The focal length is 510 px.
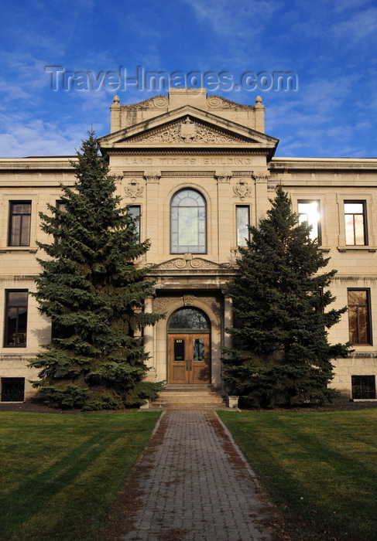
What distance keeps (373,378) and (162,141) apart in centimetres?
1529

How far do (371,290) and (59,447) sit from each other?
18.1m

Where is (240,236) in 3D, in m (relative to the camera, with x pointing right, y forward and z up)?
(2.49, 24.34, 1.65)

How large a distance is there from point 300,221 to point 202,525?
2038 centimetres

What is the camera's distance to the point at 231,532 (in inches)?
278

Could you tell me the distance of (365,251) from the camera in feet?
83.6

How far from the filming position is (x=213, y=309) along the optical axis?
24000mm

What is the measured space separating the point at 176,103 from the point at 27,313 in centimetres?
1264

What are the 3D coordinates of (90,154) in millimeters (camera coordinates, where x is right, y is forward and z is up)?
(-4091, 21141, 4816)

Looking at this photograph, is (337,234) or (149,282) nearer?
(149,282)

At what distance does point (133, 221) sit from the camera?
22.6 m

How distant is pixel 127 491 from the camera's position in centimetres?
893

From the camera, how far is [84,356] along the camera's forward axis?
19.4 meters

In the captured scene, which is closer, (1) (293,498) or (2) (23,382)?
(1) (293,498)

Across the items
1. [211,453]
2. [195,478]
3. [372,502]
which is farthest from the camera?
[211,453]

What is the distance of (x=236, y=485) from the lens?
9305 millimetres

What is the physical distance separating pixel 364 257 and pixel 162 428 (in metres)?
14.9

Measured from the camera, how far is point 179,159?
80.1ft

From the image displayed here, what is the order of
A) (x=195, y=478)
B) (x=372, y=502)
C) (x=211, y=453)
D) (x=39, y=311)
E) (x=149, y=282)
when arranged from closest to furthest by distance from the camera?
1. (x=372, y=502)
2. (x=195, y=478)
3. (x=211, y=453)
4. (x=149, y=282)
5. (x=39, y=311)

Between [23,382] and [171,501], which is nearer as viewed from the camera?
[171,501]

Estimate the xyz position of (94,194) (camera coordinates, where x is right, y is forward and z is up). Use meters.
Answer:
(-3.75, 20.36, 3.06)

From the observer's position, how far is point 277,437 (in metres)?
13.6

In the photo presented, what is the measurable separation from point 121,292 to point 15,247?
26.3ft
